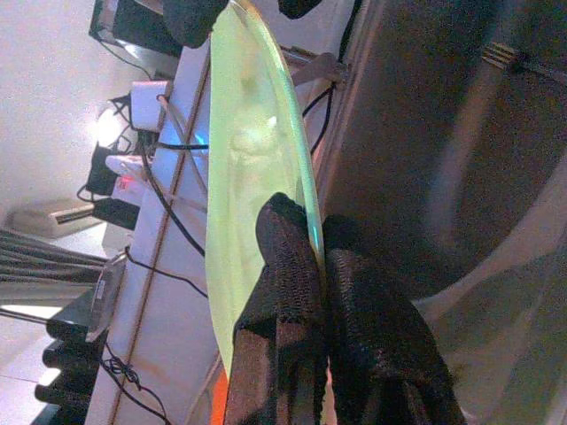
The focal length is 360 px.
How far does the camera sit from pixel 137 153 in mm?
564

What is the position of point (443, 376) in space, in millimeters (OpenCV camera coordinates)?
(26, 27, 59)

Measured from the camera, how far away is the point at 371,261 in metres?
0.076

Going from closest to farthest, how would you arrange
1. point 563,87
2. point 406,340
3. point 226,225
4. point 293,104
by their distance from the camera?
point 406,340
point 293,104
point 226,225
point 563,87

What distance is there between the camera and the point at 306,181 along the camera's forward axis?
8.7 cm

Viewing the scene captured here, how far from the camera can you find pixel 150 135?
522 mm

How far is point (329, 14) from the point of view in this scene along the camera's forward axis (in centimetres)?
53.9

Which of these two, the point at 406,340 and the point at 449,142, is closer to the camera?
the point at 406,340

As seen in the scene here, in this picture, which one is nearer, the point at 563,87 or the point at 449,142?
the point at 563,87

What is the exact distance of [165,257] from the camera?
1.760 ft

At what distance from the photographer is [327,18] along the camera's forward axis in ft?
1.769

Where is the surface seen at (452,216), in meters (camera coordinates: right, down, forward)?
(0.204, 0.000, 0.432)

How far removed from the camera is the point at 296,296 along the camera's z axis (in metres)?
0.067

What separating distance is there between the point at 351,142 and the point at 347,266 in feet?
1.354

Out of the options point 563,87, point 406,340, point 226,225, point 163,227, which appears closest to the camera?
point 406,340

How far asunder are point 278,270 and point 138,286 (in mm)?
518

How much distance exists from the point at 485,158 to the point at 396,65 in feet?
0.532

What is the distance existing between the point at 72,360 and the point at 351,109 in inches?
23.49

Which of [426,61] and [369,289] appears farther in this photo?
[426,61]

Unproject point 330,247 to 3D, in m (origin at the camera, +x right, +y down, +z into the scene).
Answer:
(0.010, 0.007, 0.081)

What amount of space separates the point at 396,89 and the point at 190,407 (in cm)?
57.5

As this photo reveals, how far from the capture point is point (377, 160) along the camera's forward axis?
18.34 inches

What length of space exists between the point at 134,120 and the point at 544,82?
1.656 feet
